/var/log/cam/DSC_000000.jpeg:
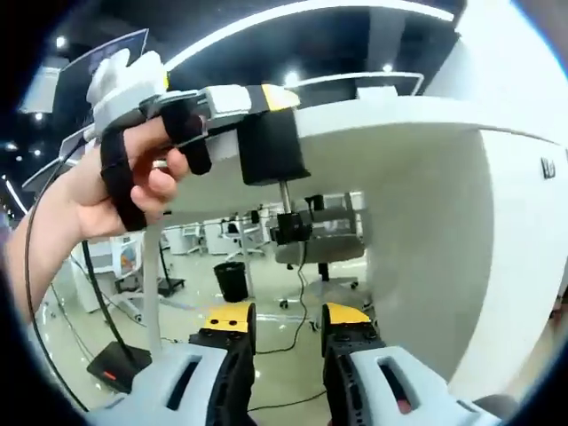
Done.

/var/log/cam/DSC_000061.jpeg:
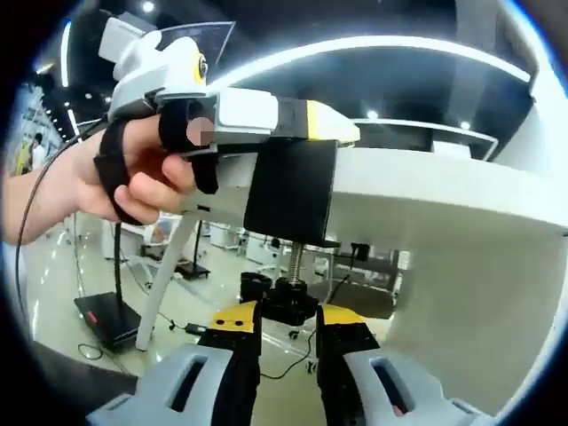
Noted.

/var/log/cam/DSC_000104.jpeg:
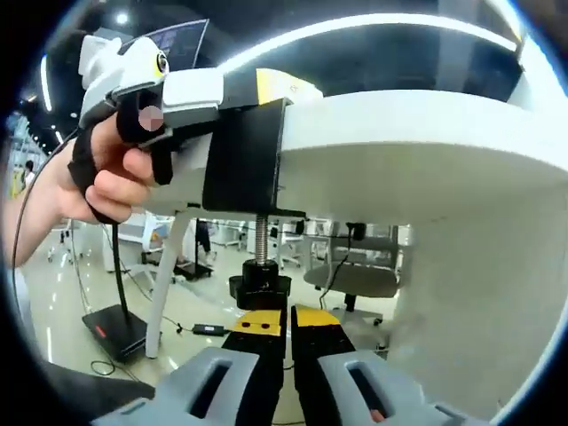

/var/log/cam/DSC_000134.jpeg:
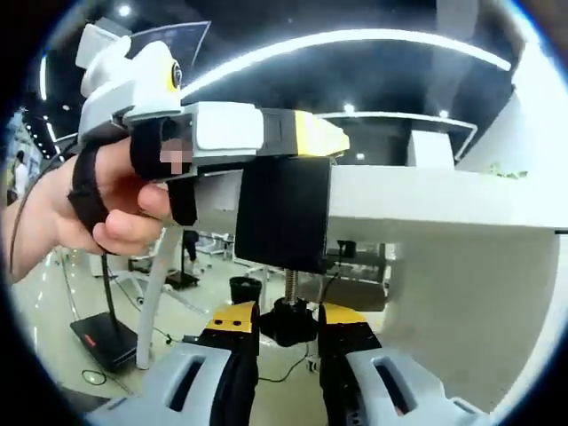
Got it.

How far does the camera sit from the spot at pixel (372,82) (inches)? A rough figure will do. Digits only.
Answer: 82
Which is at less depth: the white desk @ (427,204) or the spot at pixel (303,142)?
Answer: white desk @ (427,204)
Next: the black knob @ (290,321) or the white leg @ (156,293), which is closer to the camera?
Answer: black knob
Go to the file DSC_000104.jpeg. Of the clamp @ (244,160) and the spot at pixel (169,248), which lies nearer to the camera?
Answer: clamp @ (244,160)
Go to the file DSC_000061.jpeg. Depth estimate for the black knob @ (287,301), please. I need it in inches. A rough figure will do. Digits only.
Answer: 4
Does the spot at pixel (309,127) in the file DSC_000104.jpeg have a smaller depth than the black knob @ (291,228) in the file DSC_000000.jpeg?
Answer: yes
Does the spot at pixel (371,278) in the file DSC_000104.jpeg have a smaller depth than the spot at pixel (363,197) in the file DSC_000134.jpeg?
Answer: no
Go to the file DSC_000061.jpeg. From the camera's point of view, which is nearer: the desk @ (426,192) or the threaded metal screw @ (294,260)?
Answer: desk
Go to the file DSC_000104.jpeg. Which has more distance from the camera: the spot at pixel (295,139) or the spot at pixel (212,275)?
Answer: spot at pixel (212,275)
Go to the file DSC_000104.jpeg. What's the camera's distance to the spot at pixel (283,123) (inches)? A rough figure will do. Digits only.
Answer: 3
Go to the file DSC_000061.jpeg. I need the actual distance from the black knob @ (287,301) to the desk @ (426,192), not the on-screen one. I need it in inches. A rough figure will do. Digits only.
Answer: 4
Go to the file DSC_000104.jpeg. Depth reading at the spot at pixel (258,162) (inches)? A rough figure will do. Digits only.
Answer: 3
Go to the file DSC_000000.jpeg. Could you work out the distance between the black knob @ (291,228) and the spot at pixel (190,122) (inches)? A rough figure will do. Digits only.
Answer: 4
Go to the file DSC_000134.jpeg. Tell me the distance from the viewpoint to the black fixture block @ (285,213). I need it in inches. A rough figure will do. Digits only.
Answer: 3
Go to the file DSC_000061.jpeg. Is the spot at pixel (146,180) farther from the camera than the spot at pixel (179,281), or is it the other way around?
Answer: spot at pixel (179,281)
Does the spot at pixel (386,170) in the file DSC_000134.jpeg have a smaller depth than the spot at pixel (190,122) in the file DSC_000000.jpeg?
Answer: yes
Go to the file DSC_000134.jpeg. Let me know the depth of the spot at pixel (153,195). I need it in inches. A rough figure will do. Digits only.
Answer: 3
